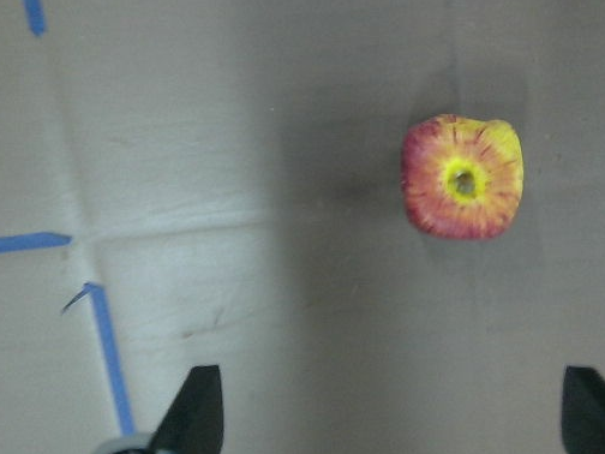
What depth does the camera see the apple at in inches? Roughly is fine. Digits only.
11
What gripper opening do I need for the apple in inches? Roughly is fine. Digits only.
2
